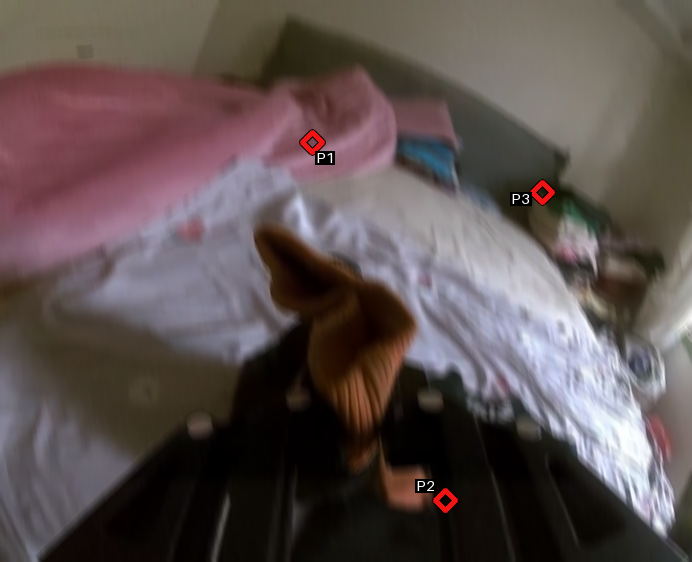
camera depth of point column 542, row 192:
181.2 cm
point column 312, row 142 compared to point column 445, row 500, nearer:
point column 445, row 500
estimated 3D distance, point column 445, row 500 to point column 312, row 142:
95.1 cm
